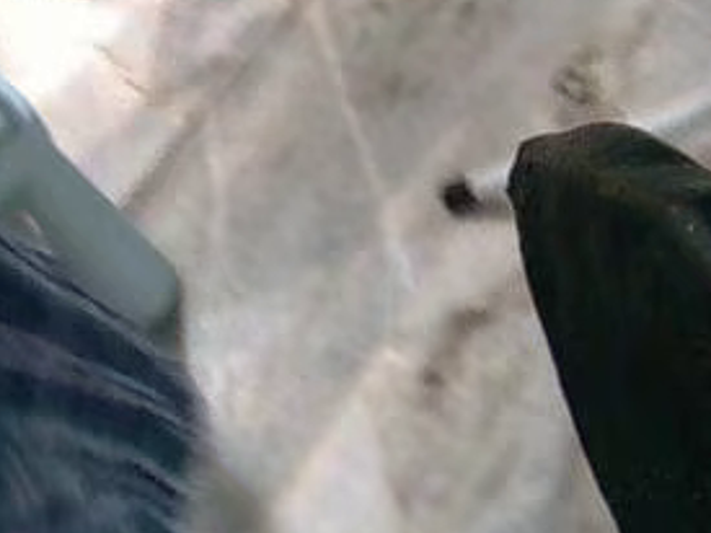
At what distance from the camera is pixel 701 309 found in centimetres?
7.5

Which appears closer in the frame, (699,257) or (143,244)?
(699,257)

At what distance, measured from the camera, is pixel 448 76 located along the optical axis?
101.5 cm

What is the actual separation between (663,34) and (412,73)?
22.7 cm

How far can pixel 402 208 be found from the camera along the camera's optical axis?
3.143 feet

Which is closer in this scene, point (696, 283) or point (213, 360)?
point (696, 283)

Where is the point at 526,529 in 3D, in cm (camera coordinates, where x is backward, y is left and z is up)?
(-82.8, -11.9, -18.7)

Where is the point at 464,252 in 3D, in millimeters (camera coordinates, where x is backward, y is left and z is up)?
(-930, -90, 15)

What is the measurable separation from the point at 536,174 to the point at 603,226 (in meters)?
0.014

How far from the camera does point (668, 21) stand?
0.996 meters

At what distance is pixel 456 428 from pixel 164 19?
21.43 inches

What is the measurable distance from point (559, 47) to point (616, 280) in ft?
3.151

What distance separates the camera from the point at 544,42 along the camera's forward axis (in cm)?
101.1

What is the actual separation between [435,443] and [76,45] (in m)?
0.586

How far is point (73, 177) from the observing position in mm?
816

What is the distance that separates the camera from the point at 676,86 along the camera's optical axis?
3.144 ft

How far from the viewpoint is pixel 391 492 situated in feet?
2.805

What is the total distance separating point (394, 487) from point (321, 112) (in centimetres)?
36.4

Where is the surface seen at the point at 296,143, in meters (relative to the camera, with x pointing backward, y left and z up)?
(-1.010, 0.058, 0.119)

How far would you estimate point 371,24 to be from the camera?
41.79 inches

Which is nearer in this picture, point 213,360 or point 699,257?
point 699,257
